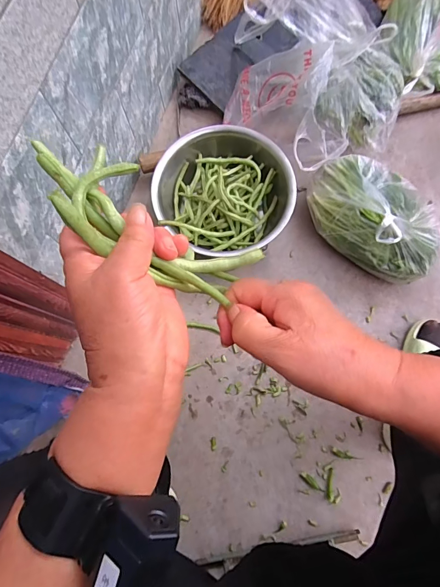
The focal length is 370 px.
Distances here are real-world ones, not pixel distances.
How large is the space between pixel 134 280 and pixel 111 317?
0.081 feet

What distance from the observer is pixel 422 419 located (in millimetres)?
218

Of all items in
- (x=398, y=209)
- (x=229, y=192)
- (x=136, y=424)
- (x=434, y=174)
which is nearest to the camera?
(x=136, y=424)

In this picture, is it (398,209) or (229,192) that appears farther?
(229,192)

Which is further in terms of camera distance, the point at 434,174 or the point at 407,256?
the point at 434,174

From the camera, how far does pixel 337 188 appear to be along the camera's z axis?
2.258 ft

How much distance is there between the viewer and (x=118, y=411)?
198mm

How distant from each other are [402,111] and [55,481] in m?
0.916

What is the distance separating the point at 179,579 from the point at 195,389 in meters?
0.387

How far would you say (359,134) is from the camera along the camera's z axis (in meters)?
0.751

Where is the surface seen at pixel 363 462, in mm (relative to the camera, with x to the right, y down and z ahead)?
(260, 305, 666)

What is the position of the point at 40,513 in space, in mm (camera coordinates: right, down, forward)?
(-93, 114, 191)

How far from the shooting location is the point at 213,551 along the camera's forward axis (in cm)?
63.6

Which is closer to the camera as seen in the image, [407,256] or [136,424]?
[136,424]

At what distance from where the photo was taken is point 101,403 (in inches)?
7.84

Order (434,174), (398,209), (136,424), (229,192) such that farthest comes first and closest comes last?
(434,174) > (229,192) > (398,209) > (136,424)

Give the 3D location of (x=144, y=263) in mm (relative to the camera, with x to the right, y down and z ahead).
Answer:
(-45, -18, 221)

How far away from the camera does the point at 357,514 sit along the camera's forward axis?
0.643 metres

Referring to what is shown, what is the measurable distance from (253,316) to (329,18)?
72.2 cm

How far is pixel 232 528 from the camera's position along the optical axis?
0.647m

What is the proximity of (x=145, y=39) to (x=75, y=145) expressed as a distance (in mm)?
262

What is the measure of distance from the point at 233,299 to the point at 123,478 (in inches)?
5.08

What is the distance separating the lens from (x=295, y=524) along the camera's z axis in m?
0.645
